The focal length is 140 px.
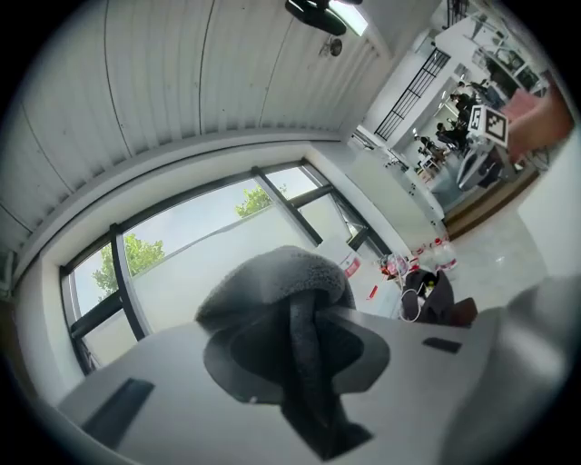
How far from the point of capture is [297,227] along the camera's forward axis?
59.01 inches

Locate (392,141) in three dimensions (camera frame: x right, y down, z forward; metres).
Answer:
(5.284, -4.834, 5.409)

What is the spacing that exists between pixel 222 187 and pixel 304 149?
1371mm

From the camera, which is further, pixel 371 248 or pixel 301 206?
pixel 371 248

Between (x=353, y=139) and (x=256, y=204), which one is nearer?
(x=256, y=204)

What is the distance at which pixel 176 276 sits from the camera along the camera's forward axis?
870 mm

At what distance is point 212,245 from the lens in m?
1.10

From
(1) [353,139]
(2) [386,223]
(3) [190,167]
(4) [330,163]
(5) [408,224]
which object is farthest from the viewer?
(1) [353,139]

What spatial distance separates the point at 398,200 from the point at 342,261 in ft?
4.23

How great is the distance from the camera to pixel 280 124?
1.63 meters

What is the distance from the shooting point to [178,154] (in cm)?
92.8

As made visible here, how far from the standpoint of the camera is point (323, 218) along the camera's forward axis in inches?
70.21

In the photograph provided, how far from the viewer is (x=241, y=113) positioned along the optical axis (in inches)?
46.13

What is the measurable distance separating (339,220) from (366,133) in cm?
699.5

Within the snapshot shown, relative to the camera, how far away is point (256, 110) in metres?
1.24

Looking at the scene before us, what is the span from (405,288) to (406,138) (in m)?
8.74

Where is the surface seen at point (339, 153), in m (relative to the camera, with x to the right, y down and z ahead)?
(0.852, -1.427, 2.159)
